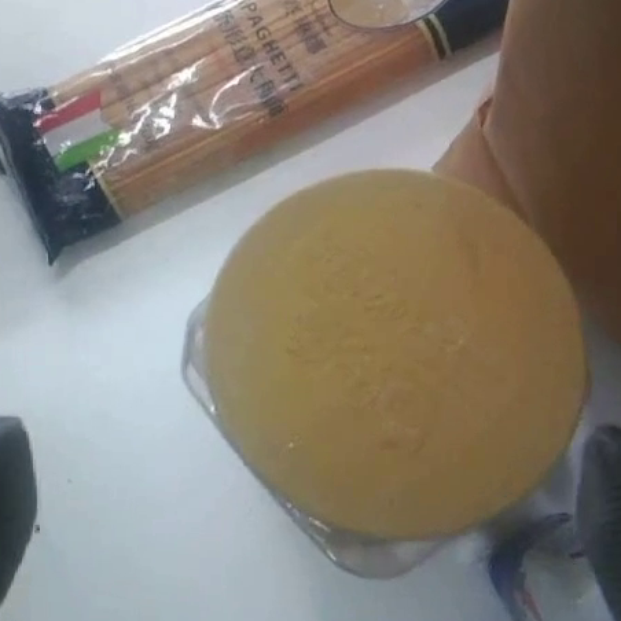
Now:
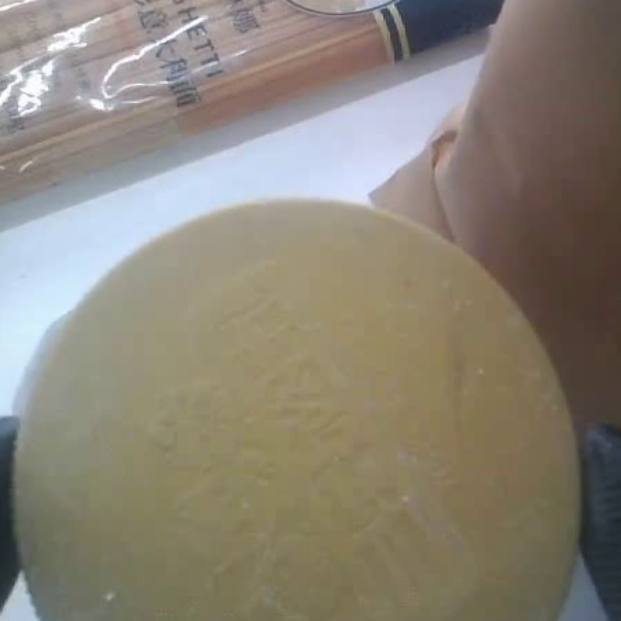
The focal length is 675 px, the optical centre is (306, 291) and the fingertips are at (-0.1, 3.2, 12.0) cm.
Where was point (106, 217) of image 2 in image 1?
[224, 210]
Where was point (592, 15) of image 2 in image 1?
out of view
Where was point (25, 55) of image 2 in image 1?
[152, 93]
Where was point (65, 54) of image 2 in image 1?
[182, 88]
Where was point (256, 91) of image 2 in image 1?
[329, 97]
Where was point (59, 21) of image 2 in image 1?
[175, 64]
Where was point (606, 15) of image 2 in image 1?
out of view
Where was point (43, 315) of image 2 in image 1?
[185, 288]
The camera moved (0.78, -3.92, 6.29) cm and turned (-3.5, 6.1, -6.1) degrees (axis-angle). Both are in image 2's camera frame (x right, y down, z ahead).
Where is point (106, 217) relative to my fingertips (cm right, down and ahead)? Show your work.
Same point in image 1: (224, 210)
Lens distortion: small
With the camera's turn undone = (224, 210) rotated by (3.5, -6.1, 6.1) degrees = (160, 154)
Disparity in y = 154 - 217 = -63 px
Pixels from centre = 154 - 291 = -137 px
Depth = (focal length * move down - pixels from centre * move ahead) / disparity = (675 * (-3.92) - (-137) * 6.29) / (-63) = (-2646 - (-861.73)) / (-63) = -1784.27 / (-63) = 28.3 cm
Right of the camera = (x - centre x) * depth / focal length = (106 - 306) * 28.3 / 675 = -8.4 cm
Down from the camera = (y - centre y) * depth / focal length = (217 - 291) * 28.3 / 675 = -3.1 cm
Offset = (right, down, depth) - fingertips = (-8.4, -3.1, 28.3) - (-0.1, 3.2, 12.0) = (-8.3, -6.3, 16.3) cm
Between the fingers? no
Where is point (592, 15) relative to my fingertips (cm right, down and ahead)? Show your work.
Same point in image 1: out of view, so can't triangulate
Estimated depth ≈ 12.1 cm
Right of the camera = (x - centre x) * depth / focal length = (592 - 306) * 12.1 / 675 = 5.1 cm
Down from the camera = (y - centre y) * depth / focal length = (15 - 291) * 12.1 / 675 = -4.9 cm
Offset = (right, down, depth) - fingertips = (5.1, -4.9, 12.1) - (-0.1, 3.2, 12.0) = (5.2, -8.1, 0.1) cm
Between the fingers? no
